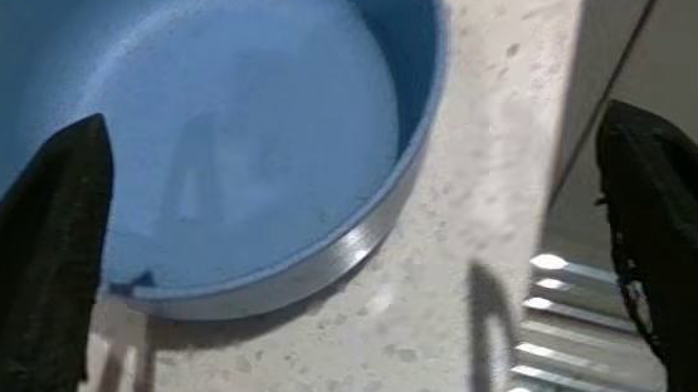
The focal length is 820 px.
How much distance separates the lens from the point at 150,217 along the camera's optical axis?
0.228 m

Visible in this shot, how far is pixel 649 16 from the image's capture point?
409 mm

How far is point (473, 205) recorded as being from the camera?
22.7 centimetres

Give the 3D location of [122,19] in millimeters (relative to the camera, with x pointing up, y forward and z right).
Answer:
(53, 241, -69)

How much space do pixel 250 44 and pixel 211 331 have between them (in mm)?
86

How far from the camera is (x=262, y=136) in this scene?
23.4 centimetres

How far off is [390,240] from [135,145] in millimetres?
79

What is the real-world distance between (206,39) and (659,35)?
26.9 cm

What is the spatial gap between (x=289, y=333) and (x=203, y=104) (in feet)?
0.237

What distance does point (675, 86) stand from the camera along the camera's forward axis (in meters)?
0.464

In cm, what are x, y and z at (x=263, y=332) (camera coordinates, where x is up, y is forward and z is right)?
(-3.6, 21.7, -2.4)

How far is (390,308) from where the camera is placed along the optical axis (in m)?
0.218

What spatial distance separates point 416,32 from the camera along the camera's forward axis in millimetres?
209

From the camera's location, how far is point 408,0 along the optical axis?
21.1 centimetres

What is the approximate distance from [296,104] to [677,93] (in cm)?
31.0

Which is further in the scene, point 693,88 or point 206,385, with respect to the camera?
point 693,88

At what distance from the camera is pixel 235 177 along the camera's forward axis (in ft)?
0.756

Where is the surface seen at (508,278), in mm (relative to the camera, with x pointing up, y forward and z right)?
(-22, 220, 41)

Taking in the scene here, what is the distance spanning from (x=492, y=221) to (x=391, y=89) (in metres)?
0.046
